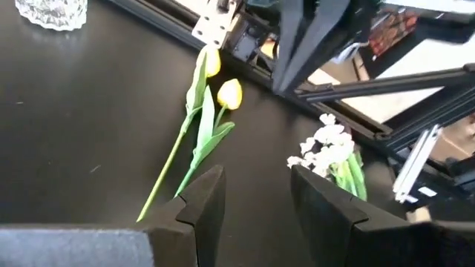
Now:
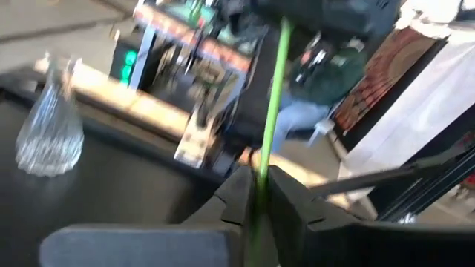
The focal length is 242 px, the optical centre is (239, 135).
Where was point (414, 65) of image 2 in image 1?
out of view
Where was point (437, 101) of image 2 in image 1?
out of view
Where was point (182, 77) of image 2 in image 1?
out of view
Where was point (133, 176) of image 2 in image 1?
[146, 48]
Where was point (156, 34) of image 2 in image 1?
out of view
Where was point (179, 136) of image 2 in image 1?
[197, 16]
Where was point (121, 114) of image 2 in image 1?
out of view
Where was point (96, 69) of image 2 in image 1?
out of view
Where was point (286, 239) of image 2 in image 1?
on the gripper
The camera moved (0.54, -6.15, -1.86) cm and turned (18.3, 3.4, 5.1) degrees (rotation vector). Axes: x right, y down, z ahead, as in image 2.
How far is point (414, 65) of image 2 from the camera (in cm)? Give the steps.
Match in image 1: out of view, so can't triangulate
Depth by eye: about 251.8 cm
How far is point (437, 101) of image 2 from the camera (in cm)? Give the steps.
Match in image 1: out of view, so can't triangulate
Depth by eye: about 209.1 cm
